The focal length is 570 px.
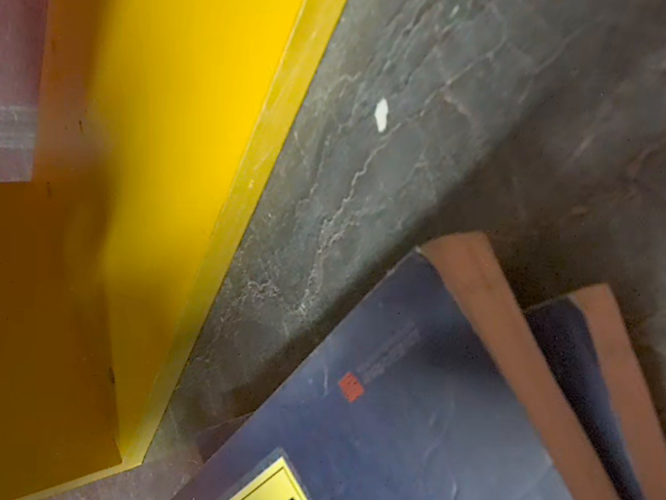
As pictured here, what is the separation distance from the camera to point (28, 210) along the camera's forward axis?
41.4 cm

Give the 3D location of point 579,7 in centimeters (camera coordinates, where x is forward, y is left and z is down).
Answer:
(10.4, -4.7, -4.3)

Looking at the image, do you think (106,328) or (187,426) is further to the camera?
(106,328)

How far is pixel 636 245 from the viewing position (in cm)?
9.7

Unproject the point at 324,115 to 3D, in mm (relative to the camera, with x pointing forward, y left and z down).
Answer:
(174, 1, -37)

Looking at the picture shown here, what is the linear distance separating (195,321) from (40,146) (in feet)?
0.68

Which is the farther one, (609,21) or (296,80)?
(296,80)

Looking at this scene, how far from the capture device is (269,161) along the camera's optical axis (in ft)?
0.65

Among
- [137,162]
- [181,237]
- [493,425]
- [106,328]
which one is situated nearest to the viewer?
[493,425]

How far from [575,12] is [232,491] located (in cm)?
15.2

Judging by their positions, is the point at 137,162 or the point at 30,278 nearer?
the point at 137,162

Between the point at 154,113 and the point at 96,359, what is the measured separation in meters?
0.17

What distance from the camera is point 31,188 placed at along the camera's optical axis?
0.43 meters

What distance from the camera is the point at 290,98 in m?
0.18

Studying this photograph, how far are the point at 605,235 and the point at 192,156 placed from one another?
0.527ft

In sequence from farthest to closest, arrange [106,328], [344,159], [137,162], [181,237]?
[106,328] > [137,162] > [181,237] > [344,159]

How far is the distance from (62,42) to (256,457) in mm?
261

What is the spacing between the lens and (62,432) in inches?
13.61

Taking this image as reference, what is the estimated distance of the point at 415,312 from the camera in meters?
0.11

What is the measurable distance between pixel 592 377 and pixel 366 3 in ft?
0.35

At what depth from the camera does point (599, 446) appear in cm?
9.2

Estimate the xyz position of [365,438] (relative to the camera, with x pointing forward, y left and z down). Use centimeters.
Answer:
(12.6, -0.8, 3.9)

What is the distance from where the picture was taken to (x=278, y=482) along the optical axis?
0.16m
